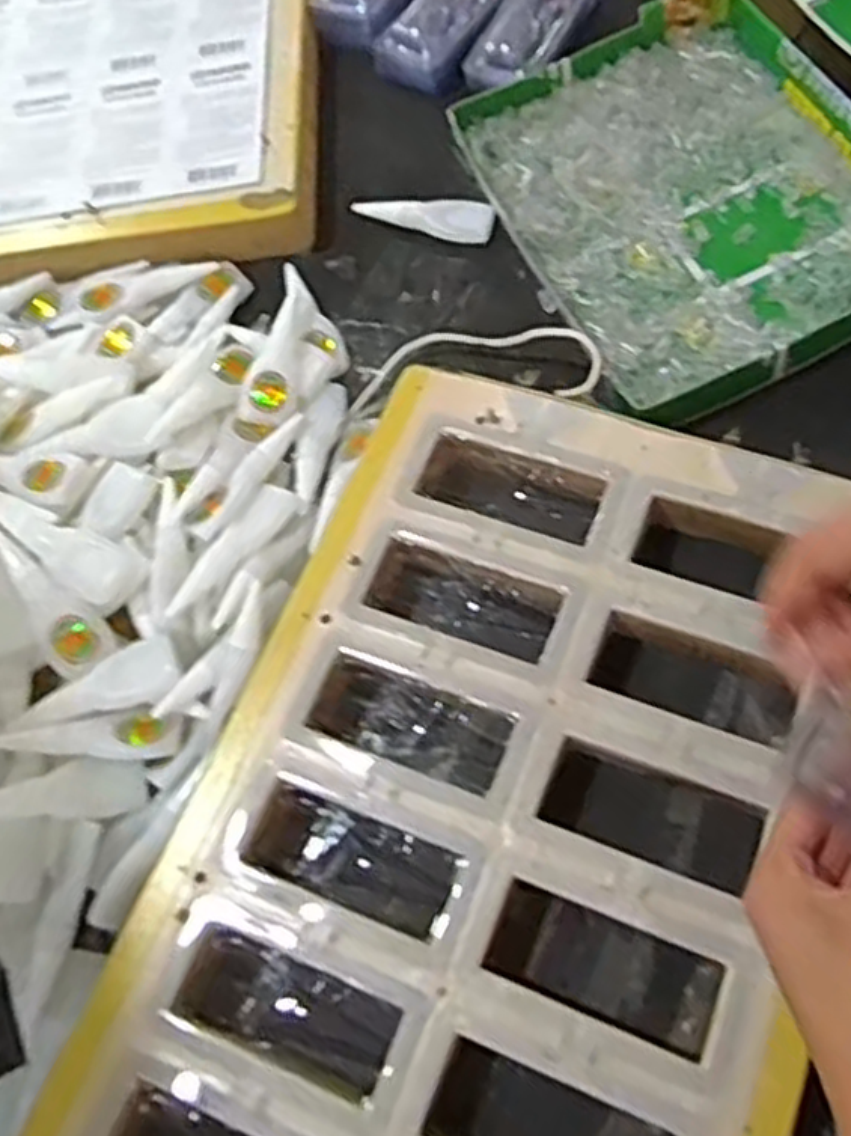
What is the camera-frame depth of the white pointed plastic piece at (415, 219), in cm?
62.2
